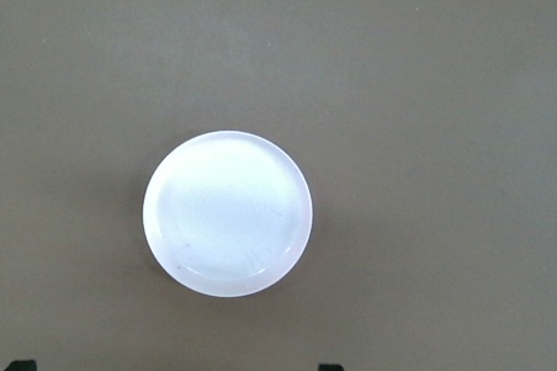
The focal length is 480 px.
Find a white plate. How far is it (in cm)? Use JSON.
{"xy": [228, 202], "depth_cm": 53.4}
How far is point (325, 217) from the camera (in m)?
0.541
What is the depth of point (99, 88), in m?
0.521
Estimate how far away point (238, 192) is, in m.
0.531
